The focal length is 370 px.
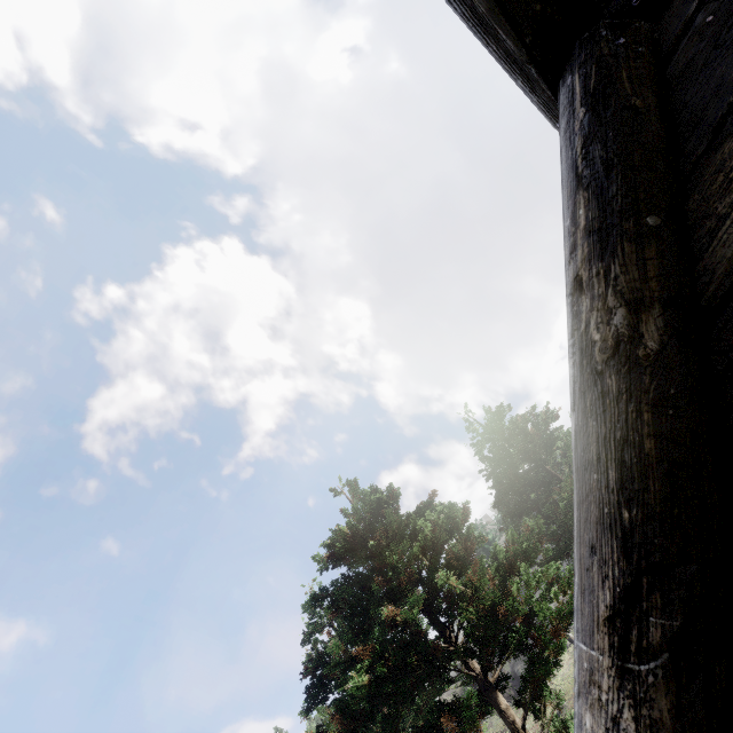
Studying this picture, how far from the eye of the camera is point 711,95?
1.30 metres

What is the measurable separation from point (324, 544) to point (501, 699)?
427 centimetres

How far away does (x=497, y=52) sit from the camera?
1.74m

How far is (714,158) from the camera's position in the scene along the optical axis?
4.13 feet

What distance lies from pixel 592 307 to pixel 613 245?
0.22 m

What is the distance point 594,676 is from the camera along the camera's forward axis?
1.07 m

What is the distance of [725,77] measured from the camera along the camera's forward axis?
129 centimetres

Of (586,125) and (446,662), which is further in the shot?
(446,662)

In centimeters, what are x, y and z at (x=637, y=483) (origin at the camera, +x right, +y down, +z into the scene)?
(79, 34, 107)

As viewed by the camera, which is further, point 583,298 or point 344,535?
point 344,535

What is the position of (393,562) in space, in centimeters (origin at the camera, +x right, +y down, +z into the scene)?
(50, 363, 677)

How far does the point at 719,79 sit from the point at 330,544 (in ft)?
28.4

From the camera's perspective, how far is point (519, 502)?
46.0 ft

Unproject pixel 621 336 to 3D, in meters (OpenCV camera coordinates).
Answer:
(0.83, -0.10, 1.19)

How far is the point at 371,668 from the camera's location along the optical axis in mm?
5504

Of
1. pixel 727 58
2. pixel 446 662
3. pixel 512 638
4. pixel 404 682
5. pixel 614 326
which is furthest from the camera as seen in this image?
pixel 512 638

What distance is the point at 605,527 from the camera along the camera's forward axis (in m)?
1.11

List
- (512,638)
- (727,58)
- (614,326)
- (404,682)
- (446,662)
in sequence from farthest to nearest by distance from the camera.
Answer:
(512,638), (446,662), (404,682), (727,58), (614,326)

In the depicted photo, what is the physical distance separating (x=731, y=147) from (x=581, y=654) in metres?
1.74

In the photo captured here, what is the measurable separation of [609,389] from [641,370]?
105mm

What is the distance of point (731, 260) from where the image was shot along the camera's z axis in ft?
3.84

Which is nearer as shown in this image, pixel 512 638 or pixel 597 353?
pixel 597 353

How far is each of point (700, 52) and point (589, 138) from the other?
457 mm
